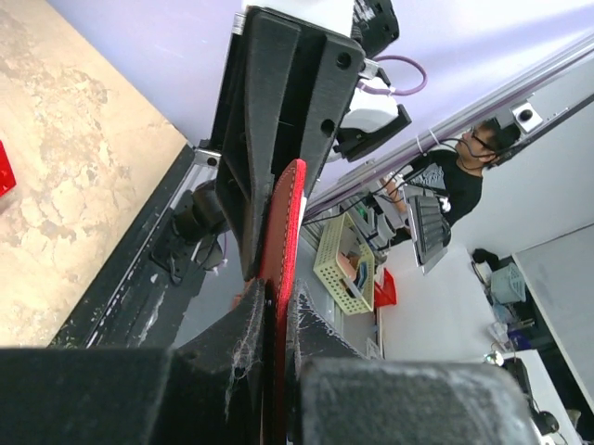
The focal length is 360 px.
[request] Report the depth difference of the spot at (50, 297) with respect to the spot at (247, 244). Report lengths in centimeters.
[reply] 28.2 cm
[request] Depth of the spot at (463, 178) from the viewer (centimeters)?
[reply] 172.2 cm
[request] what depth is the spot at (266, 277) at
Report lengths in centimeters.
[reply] 13.7 cm
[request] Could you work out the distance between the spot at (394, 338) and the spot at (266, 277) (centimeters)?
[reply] 333.5 cm
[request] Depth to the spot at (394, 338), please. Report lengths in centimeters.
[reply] 320.8 cm
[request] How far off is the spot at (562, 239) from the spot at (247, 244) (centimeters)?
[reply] 354.7 cm
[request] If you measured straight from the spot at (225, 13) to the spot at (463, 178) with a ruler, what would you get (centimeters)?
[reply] 139.1 cm
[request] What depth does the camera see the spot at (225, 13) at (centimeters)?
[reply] 70.0 cm
